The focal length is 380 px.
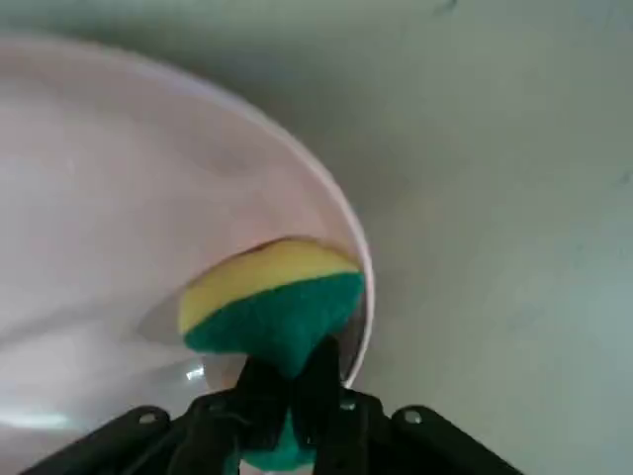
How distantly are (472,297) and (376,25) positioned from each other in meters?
0.144

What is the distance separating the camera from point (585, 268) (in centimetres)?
22.8

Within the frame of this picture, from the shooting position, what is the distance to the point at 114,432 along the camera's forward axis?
8.9 centimetres

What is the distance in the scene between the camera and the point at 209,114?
0.110 metres

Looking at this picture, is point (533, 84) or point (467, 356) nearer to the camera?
point (533, 84)

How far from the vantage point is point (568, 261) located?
0.722ft

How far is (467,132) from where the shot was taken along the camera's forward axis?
0.161 metres

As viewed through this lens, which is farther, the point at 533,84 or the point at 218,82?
the point at 533,84

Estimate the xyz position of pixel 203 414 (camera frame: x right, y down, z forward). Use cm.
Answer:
(-3.0, 4.4, 9.8)

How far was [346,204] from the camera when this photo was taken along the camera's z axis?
12.7 centimetres

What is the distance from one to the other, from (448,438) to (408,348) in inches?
4.78

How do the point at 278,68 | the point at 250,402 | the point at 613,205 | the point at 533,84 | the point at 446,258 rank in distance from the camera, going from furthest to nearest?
the point at 613,205 > the point at 446,258 > the point at 533,84 > the point at 278,68 > the point at 250,402

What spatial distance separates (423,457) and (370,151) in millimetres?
106

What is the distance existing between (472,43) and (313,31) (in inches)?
2.50

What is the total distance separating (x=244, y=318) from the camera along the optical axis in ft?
0.449

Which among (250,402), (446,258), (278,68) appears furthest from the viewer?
(446,258)

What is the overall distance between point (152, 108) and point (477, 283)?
0.173 m

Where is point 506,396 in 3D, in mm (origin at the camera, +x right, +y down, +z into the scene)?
(129, 107, 262)

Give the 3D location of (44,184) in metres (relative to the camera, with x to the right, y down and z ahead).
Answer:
(-0.085, -0.018, 0.118)

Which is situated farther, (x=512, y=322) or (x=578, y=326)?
(x=578, y=326)

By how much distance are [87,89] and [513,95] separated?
0.515ft

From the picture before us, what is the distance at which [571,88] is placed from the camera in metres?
0.168

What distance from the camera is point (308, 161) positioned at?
11.7cm
